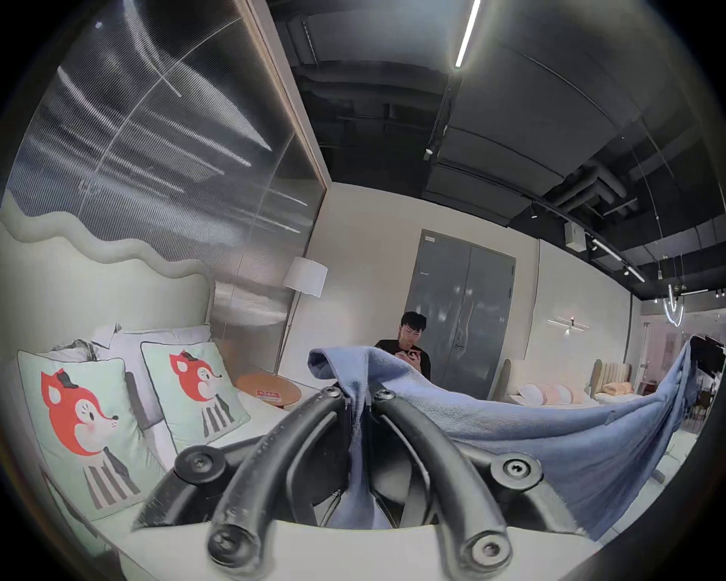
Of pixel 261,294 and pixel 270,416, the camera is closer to pixel 270,416.
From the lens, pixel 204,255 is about 1.04 m away.
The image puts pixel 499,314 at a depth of 2.51 m.
